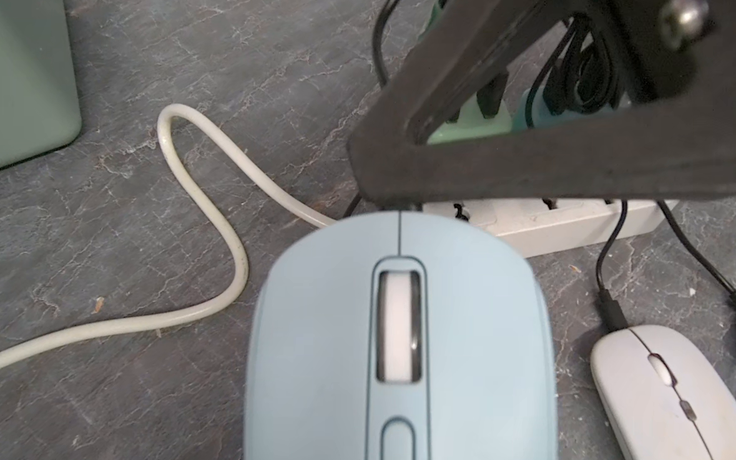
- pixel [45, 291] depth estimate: 24.1 centimeters.
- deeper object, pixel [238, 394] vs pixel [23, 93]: Pixel [23, 93].
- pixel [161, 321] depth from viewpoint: 22.2 centimeters.
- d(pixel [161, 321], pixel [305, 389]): 17.9 centimeters.
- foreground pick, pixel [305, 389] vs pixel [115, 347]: Pixel [305, 389].
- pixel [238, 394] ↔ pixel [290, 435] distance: 15.3 centimeters.
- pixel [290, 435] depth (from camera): 6.9 centimeters.
